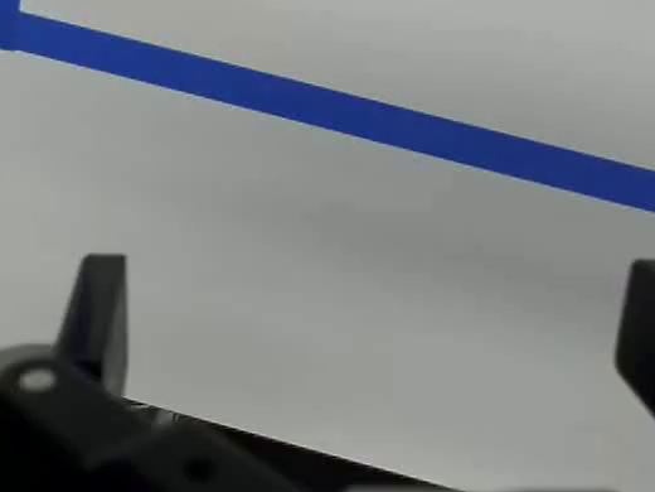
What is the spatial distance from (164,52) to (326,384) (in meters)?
0.24

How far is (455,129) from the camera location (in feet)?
1.68

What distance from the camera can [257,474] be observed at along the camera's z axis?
93mm

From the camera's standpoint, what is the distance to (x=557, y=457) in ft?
2.02

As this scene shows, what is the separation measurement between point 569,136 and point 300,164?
0.14m

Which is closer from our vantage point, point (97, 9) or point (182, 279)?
point (97, 9)

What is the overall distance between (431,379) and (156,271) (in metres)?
0.18

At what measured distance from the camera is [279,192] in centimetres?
53.9

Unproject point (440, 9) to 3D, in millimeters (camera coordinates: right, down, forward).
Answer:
(57, -122, 481)

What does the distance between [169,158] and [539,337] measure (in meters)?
0.24

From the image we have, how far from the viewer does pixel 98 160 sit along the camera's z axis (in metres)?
0.53

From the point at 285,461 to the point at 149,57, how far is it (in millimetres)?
299

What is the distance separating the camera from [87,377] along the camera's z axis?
11.6 centimetres

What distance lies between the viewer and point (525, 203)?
532 millimetres

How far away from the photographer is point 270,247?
1.830ft

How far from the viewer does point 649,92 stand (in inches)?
19.49

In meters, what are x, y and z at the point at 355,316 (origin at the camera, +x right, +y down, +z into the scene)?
(0.016, 0.042, 0.578)

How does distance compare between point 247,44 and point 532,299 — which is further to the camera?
point 532,299

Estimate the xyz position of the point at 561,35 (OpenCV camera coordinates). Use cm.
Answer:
(11.7, -10.7, 48.4)

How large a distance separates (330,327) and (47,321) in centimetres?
18.4

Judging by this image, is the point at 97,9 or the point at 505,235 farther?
the point at 505,235
